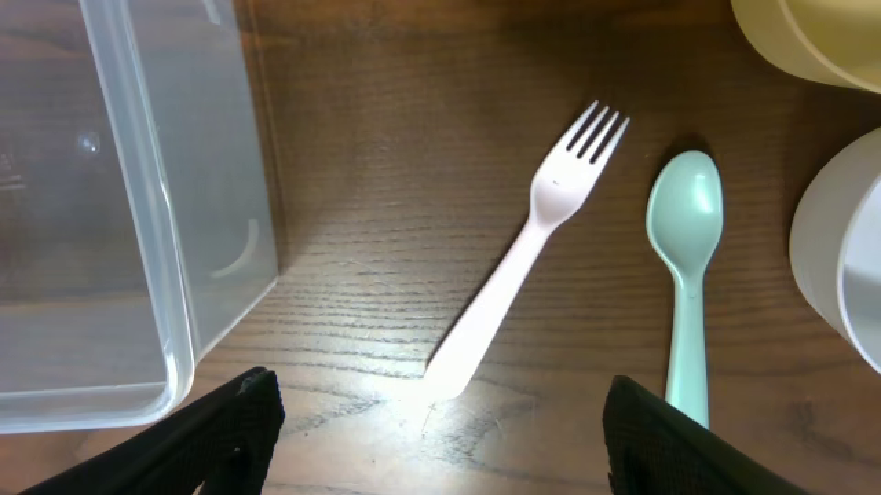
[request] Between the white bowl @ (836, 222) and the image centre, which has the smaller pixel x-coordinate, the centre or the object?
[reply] The centre.
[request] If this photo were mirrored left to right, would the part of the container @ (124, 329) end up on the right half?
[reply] Yes.
